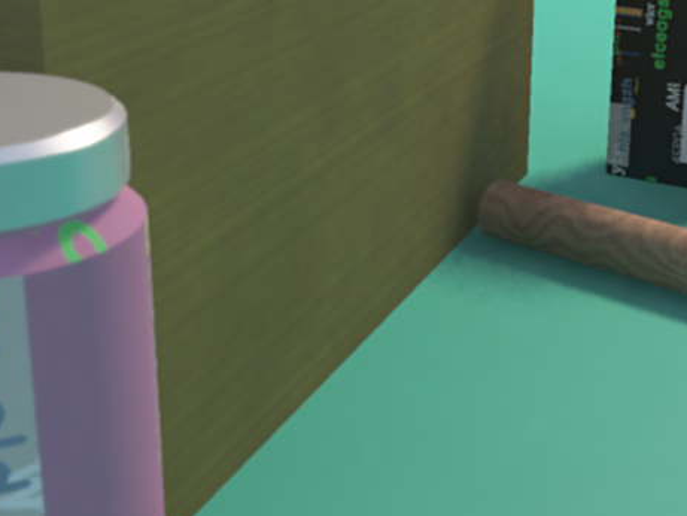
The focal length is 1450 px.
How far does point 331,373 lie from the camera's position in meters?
0.49

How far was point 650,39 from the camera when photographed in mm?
668

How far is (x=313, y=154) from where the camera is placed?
0.45 meters

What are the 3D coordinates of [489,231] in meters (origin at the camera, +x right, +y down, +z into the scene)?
(0.061, -0.011, 0.606)

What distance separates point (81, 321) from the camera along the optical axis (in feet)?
0.80

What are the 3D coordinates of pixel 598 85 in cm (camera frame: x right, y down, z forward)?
(15.5, -10.5, 87.4)

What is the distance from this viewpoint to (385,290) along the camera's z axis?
53.0 cm

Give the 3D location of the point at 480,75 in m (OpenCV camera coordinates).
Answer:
(0.058, -0.077, 0.609)

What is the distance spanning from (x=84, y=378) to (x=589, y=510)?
199 millimetres

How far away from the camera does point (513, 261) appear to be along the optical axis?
0.59m

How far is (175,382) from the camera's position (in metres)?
0.38

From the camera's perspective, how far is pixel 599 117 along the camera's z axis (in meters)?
0.81

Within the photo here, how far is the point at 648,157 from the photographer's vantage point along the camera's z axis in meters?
0.69
